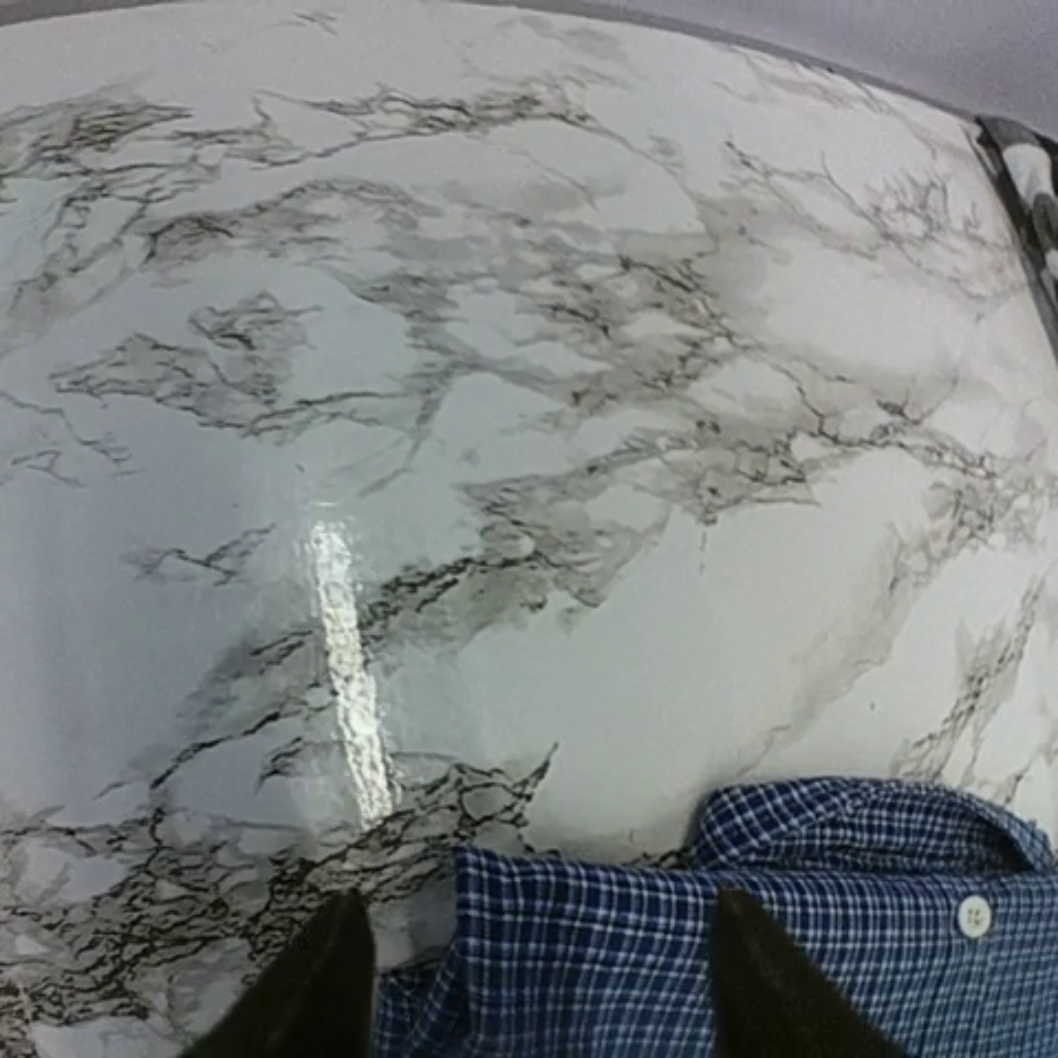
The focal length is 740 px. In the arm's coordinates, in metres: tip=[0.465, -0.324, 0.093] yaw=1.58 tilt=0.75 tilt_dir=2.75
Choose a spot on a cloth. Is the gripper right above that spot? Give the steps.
Cloth: at (576, 959)
Spot straight below the gripper: (458, 871)
Error right in the picture ≈ 0.024 m
Error up in the picture ≈ -0.021 m
Picture right, in the arm's axes = (cos(yaw), sin(yaw)) = (cos(1.58), sin(1.58)) = (-0.009, 1.000)
Picture up, in the arm's axes = (-sin(yaw), cos(yaw)) = (-1.000, -0.009)
Move = error right * picture right + error up * picture up = 0.024 * (-0.009, 1.000) + (-0.021) * (-1.000, -0.009) = (0.021, 0.024) m
Goal = tip + move = (0.465, -0.324) + (0.021, 0.024) = (0.486, -0.300) m
Length of the move = sqrt(0.021^2 + 0.024^2) = 0.032 m
Lined up (within 0.02 m)? 0.032 >= 0.02, so no
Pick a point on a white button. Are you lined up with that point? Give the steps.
White button: at (973, 915)
Spot straight below the gripper: (458, 871)
Error right in the picture ≈ 0.152 m
Error up in the picture ≈ -0.037 m
Picture right, in the arm's axes = (cos(yaw), sin(yaw)) = (cos(1.58), sin(1.58)) = (-0.009, 1.000)
Picture up, in the arm's axes = (-sin(yaw), cos(yaw)) = (-1.000, -0.009)
Move = error right * picture right + error up * picture up = 0.152 * (-0.009, 1.000) + (-0.037) * (-1.000, -0.009) = (0.036, 0.152) m
Goal = tip + move = (0.465, -0.324) + (0.036, 0.152) = (0.501, -0.172) m
Length of the move = sqrt(0.036^2 + 0.152^2) = 0.156 m
Lined up (within 0.02 m)? 0.156 >= 0.02, so no
